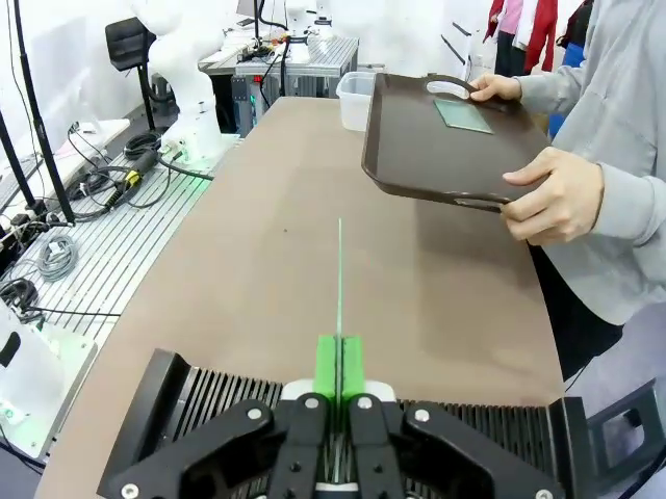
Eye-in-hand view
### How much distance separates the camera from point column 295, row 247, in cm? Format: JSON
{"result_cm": 56.5}

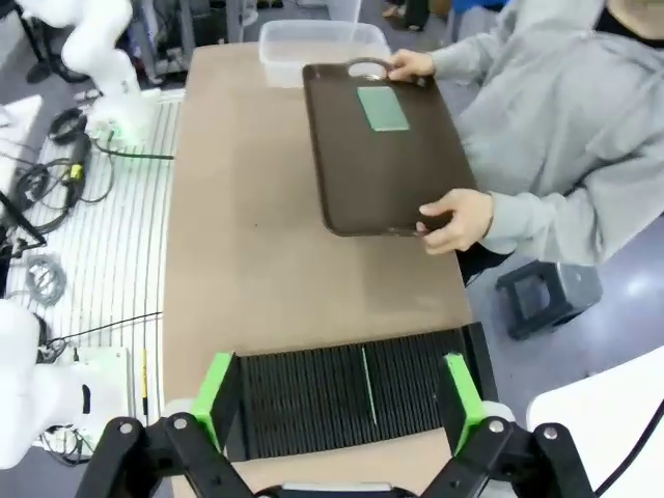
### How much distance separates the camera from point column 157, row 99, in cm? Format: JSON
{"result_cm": 100.8}

